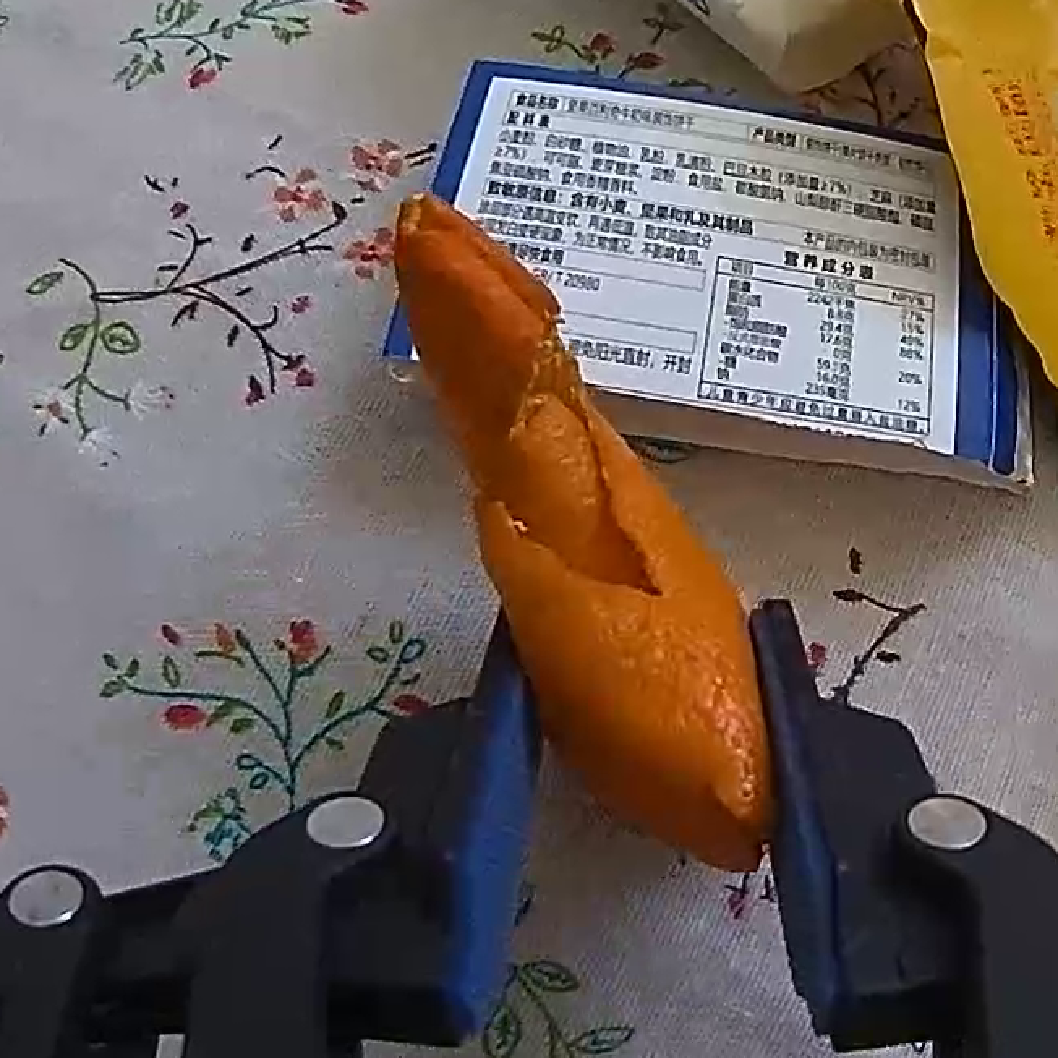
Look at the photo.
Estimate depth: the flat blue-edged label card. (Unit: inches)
Approximately 5.9 in.
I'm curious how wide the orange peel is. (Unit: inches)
Approximately 0.9 in.
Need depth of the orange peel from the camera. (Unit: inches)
Approximately 4.3 in.
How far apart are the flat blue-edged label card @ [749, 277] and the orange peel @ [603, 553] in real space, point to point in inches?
Approximately 2.3 in.
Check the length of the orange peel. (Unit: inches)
Approximately 2.9 in.
